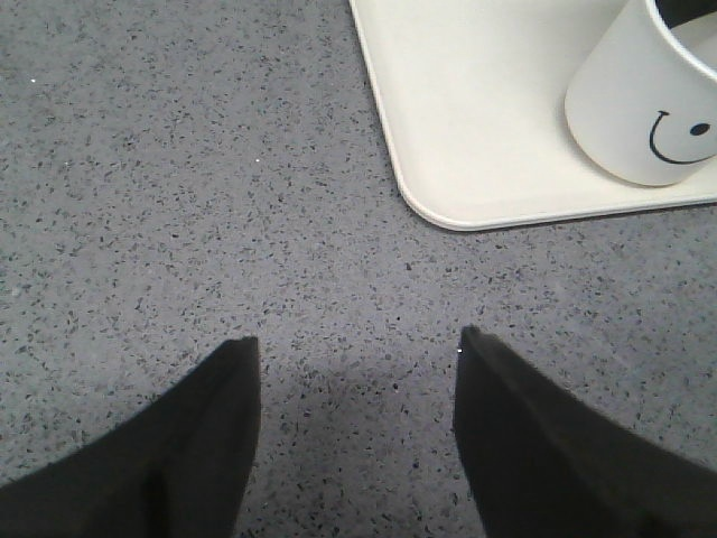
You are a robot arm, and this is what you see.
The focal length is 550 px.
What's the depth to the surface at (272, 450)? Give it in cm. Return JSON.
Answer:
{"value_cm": 22.5}
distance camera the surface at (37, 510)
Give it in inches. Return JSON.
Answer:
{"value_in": 2.4}
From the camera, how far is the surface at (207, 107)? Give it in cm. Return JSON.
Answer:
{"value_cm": 30.9}
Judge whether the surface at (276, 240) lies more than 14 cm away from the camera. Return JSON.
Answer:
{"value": true}
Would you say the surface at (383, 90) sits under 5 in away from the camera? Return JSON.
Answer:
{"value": false}
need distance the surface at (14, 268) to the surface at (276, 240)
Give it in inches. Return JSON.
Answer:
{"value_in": 4.6}
